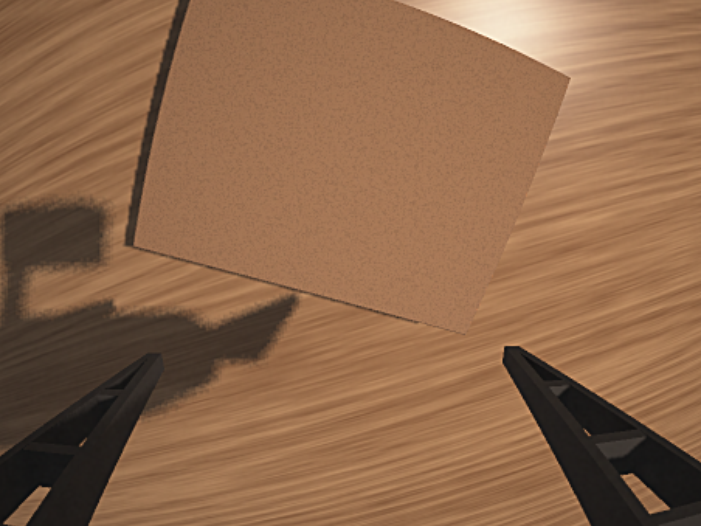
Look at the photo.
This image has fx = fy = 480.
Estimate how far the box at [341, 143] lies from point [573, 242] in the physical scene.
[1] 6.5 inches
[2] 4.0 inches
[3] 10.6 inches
1
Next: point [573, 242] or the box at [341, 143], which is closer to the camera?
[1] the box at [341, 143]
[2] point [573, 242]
1
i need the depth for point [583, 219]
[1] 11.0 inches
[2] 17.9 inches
1
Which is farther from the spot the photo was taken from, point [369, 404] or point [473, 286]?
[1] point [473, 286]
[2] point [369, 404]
2
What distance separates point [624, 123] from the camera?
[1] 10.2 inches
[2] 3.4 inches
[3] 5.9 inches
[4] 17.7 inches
1
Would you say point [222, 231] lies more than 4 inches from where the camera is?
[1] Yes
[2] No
1
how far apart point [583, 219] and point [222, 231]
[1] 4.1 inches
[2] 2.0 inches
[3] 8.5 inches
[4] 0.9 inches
3
